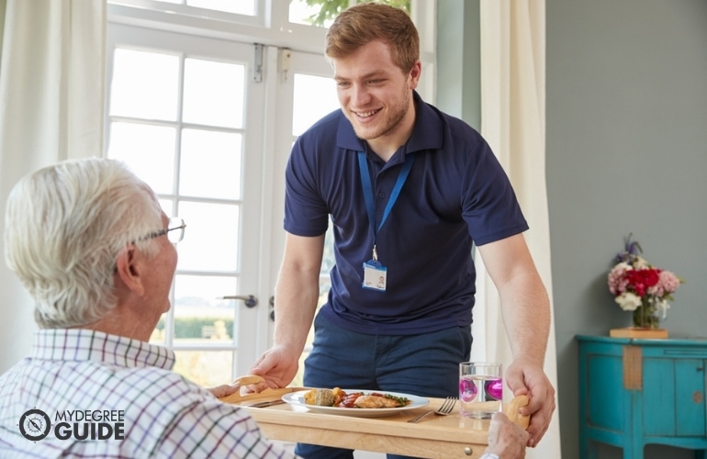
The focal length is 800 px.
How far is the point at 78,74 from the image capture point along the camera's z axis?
2928mm

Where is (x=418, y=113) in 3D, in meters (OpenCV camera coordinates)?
(0.18, -0.32, 2.19)

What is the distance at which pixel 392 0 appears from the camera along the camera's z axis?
13.1 feet

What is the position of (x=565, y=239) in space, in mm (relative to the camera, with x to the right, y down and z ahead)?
(1078, 49, 4086)

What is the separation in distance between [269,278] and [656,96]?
2387mm

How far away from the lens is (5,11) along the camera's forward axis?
2939 mm

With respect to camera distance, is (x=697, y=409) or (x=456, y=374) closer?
(x=456, y=374)

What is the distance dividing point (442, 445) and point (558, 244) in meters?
2.86

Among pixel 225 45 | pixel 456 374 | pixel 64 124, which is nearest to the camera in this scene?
pixel 456 374

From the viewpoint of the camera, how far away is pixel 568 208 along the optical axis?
4.11 meters

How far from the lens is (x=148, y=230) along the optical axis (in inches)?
46.1

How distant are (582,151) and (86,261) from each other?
346 cm

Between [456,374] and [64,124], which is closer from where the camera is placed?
[456,374]

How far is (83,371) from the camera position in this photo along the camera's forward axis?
1.05m

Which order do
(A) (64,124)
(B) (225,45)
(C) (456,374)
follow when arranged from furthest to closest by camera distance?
1. (B) (225,45)
2. (A) (64,124)
3. (C) (456,374)

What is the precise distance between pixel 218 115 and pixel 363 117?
5.27 ft

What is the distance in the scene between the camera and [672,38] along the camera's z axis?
4449mm

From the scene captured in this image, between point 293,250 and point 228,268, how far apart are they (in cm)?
130

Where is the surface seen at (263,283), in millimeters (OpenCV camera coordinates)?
(-394, 236, 3533)

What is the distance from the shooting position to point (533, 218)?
3699mm

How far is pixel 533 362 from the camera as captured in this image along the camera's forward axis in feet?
5.75

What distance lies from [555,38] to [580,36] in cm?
16

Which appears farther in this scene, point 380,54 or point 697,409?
point 697,409
